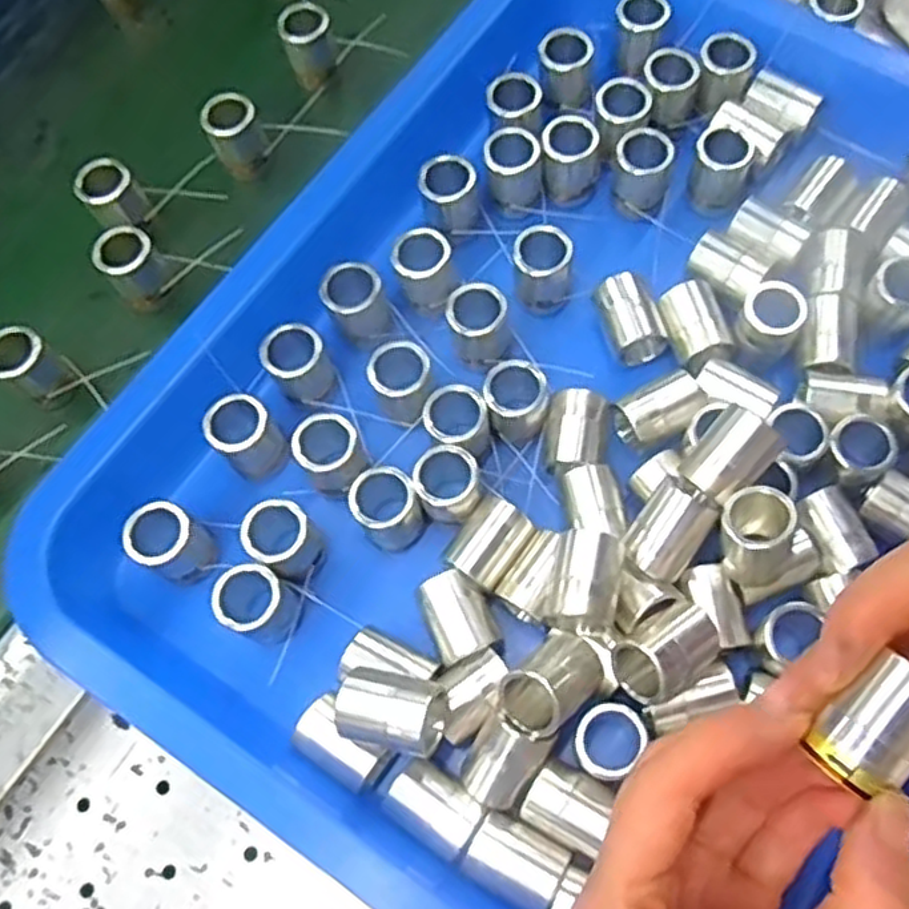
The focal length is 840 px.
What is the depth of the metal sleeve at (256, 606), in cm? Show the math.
Endpoints: (210, 601), (302, 601)
Real size ≈ 3.2 cm
Size in the image = 302 − 210 = 92 px
Distance from the camera = focal length × real size / size in the image = 840 × 3.2 / 92 = 29.2 cm
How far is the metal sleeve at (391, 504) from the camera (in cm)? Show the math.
Endpoints: (361, 473), (415, 542)
Real size ≈ 3.2 cm
Size in the image = √((415 − 361)² + (542 − 473)²) = 88 px
Distance from the camera = focal length × real size / size in the image = 840 × 3.2 / 88 = 30.5 cm
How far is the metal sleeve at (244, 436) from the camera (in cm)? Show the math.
Endpoints: (220, 398), (269, 475)
Real size ≈ 3.4 cm
Size in the image = √((269 − 220)² + (475 − 398)²) = 91 px
Distance from the camera = focal length × real size / size in the image = 840 × 3.4 / 91 = 31.4 cm
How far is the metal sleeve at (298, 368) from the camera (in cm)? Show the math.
Endpoints: (273, 329), (328, 399)
Real size ≈ 3.4 cm
Size in the image = √((328 − 273)² + (399 − 329)²) = 89 px
Distance from the camera = focal length × real size / size in the image = 840 × 3.4 / 89 = 32.1 cm
